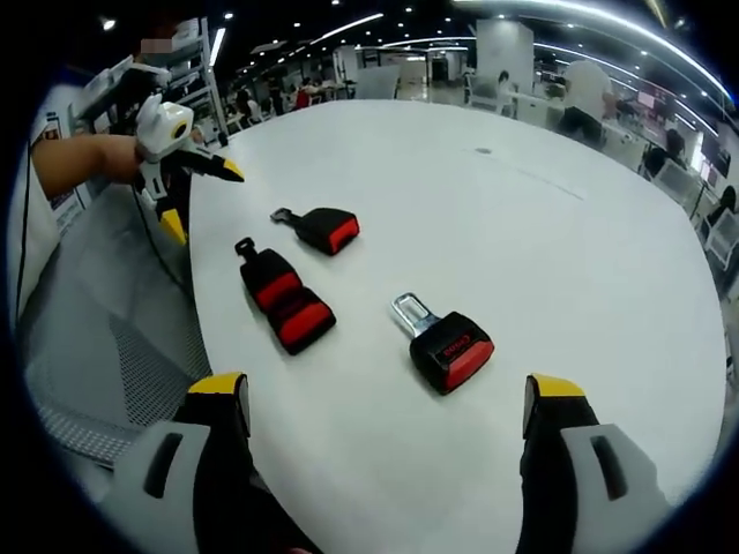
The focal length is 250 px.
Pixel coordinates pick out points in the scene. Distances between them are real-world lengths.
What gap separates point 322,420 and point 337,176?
41.2 centimetres

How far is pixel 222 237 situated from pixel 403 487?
41.3cm

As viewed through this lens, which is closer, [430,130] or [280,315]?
[280,315]

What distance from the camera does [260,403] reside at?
166 millimetres

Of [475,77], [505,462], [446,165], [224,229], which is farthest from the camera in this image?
[475,77]

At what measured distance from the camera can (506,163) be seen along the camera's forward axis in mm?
476

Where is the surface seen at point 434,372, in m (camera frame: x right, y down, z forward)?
(0.041, 0.066, 0.159)

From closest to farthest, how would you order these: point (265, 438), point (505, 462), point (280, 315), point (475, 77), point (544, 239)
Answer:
point (505, 462), point (265, 438), point (280, 315), point (544, 239), point (475, 77)

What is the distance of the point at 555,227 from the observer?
29.5 centimetres

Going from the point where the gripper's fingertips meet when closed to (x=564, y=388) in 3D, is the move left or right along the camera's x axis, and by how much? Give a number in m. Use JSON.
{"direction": "right", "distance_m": 0.075}

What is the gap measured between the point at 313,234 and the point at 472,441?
0.855ft

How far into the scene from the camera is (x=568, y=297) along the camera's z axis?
20.8 cm

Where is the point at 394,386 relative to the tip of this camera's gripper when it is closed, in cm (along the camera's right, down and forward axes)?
(1.0, 2.0, 4.7)

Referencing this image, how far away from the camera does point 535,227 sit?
29.7 cm

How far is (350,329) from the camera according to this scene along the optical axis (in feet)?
0.70

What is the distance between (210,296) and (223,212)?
0.23m

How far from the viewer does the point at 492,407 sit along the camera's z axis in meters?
0.15

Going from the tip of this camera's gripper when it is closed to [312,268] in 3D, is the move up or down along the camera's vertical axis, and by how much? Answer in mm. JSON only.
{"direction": "up", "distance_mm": 73}

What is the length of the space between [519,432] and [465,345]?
8.3cm

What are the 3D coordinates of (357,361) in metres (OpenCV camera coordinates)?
(-0.015, 0.068, 0.191)

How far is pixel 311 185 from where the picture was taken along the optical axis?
0.42 m

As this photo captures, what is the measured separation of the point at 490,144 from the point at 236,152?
2.968ft

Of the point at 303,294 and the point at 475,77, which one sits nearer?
the point at 303,294

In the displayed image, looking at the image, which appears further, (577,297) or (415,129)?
(415,129)

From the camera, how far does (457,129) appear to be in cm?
62.6

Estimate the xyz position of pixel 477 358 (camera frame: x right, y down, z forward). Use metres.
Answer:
(0.073, 0.058, 0.160)

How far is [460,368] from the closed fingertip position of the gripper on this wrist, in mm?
61
